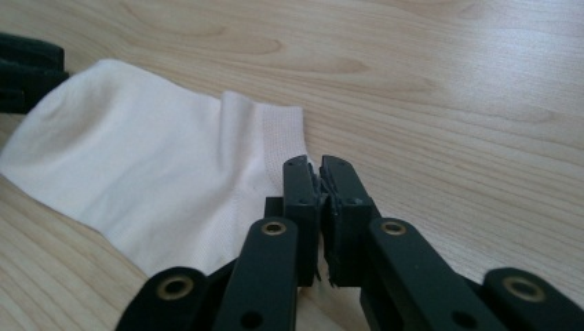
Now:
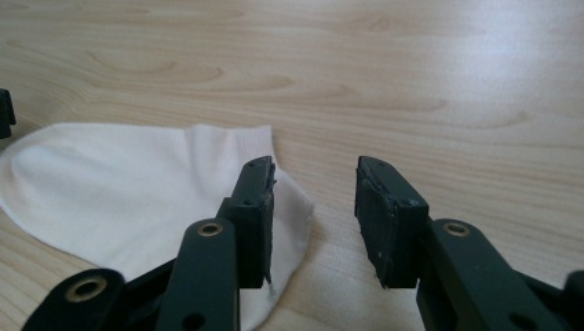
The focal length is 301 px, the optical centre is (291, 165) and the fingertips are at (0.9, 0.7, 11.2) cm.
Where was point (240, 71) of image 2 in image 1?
[301, 46]
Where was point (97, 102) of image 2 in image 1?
[133, 63]
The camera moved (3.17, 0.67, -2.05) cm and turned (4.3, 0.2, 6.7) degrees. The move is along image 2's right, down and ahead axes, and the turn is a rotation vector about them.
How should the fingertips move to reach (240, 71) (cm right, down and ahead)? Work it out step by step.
In image 1: (301, 46)
Lens distortion: small
Corrected for the turn = (301, 46) rotated by (-4.3, -0.2, -6.7) degrees = (287, 71)
Parallax in x = 287 − 240 = 47 px
Pixels from centre = 287 − 291 = -4 px
Depth = (focal length × move right − pixels from centre × move ahead) ÷ parallax = (301 × 3.17 − (-4) × (-2.05)) ÷ 47 = (954.17 − 8.2) ÷ 47 = 945.97 ÷ 47 = 20.1 cm
Right of the camera = (x − centre x) × depth ÷ focal length = (240 − 291) × 20.1 ÷ 301 = -3.4 cm
Down from the camera = (y − centre y) × depth ÷ focal length = (71 − 165) × 20.1 ÷ 301 = -6.3 cm
From the fingertips = (right, down, depth) − fingertips = (-3.4, -6.3, 20.1) − (0.9, 0.7, 11.2) = (-4.3, -7.0, 8.9) cm
Is that point where the fingertips would close? no
